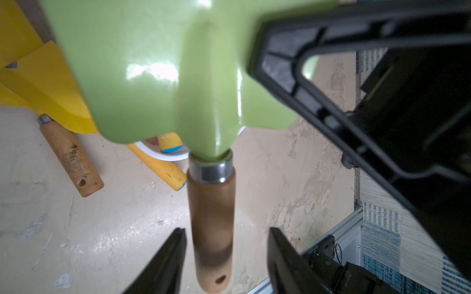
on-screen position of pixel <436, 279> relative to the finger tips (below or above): below
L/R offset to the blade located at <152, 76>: left 21 millimetres
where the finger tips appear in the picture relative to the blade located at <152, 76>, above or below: below
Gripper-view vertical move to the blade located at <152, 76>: up
